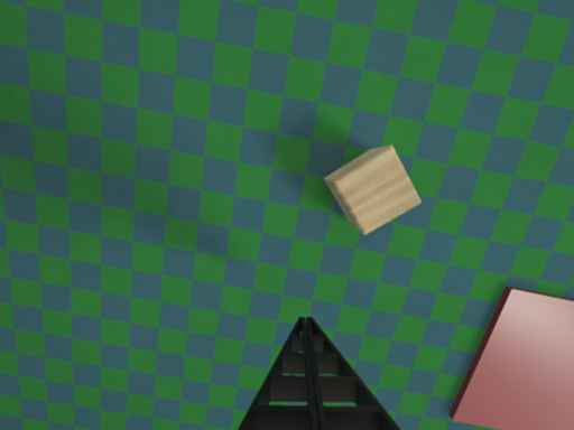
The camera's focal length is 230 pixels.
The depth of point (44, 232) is 148 mm.
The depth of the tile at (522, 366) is 159 mm.
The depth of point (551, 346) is 155 mm.
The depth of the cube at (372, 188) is 108 mm.
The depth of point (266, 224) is 145 mm.
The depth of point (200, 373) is 169 mm.
